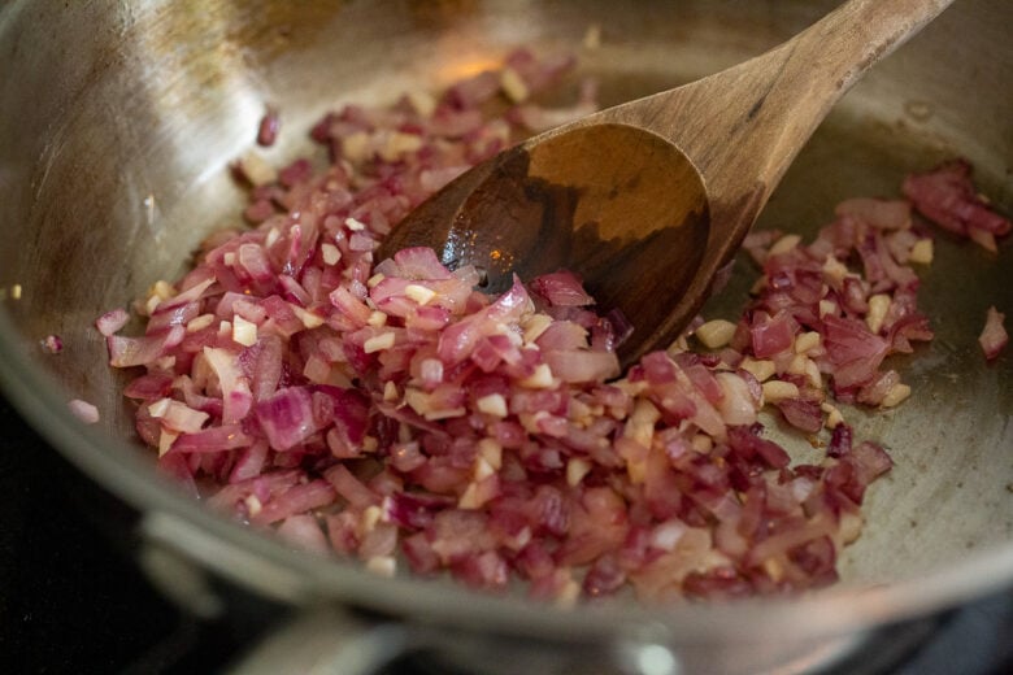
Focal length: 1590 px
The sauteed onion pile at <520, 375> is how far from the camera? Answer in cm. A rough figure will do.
Roughly 31 centimetres from the viewpoint.

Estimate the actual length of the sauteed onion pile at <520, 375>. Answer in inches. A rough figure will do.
Best guess, 7 inches.

